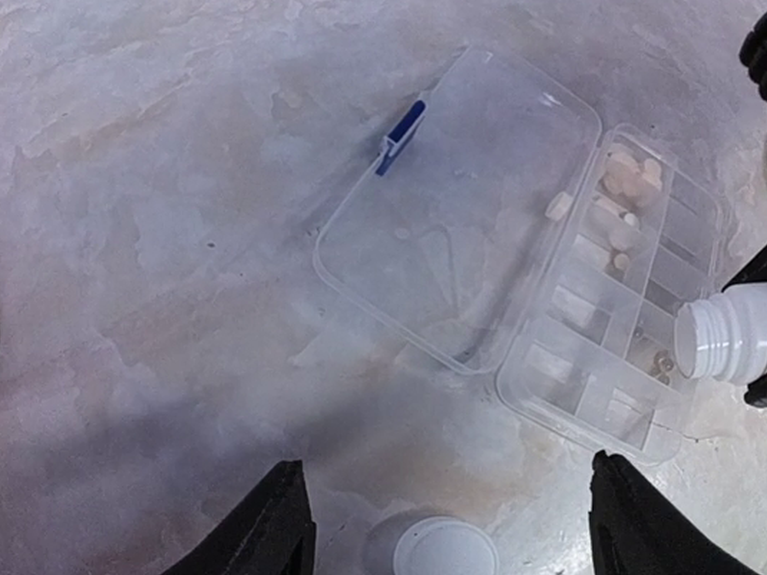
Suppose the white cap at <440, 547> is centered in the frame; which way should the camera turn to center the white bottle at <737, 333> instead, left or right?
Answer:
right
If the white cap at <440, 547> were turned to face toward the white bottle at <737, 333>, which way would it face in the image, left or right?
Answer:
right
